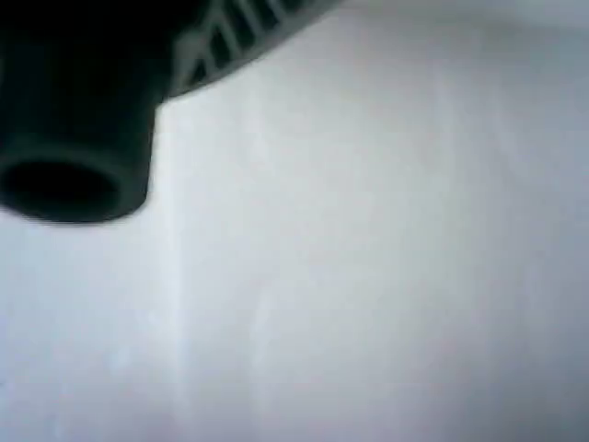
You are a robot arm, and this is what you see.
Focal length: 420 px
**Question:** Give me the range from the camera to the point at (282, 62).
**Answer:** Around 189 millimeters

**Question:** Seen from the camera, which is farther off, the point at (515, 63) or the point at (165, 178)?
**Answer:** The point at (165, 178)

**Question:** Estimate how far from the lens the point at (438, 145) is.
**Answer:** Around 200 millimeters

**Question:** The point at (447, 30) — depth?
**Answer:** Around 181 millimeters

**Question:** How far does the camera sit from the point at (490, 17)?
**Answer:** Around 178 millimeters

